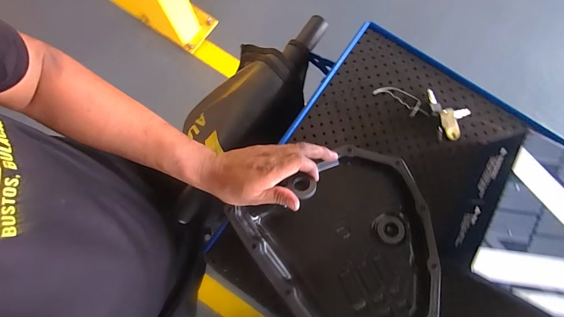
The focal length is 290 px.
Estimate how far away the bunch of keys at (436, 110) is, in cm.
44.5
